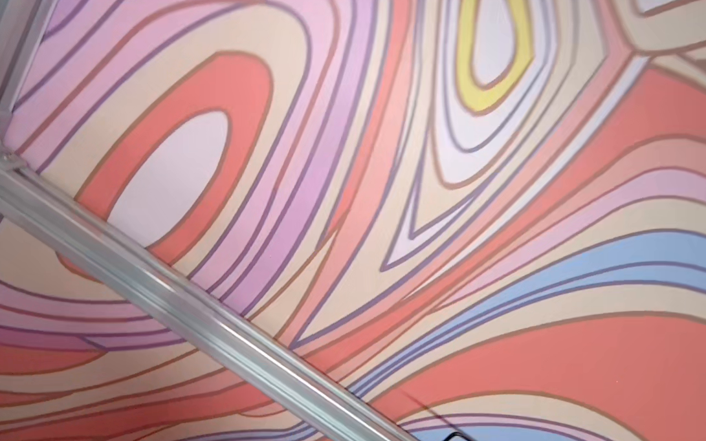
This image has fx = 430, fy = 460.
Pixel (529, 331) nearer to the lens than pixel (231, 249)? Answer: No
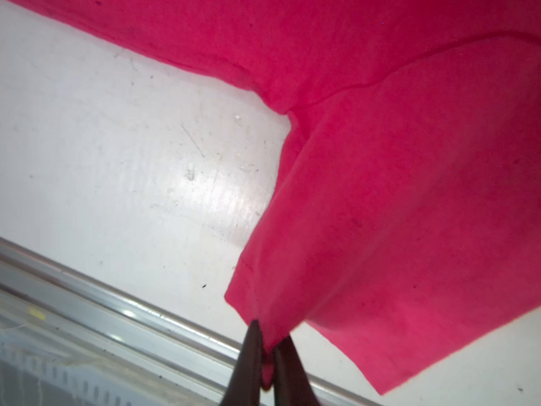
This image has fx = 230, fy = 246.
Pixel (56, 79) nearer to the lens than pixel (23, 388)? Answer: Yes
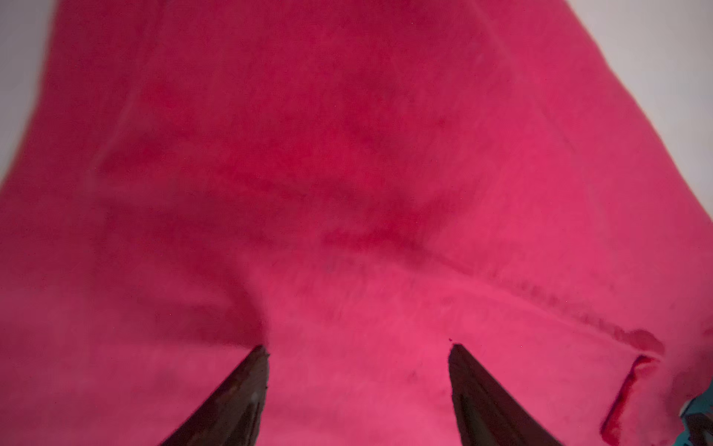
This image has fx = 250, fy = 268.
Pixel (133, 121) nearer to the lens than pixel (584, 310)? Answer: Yes
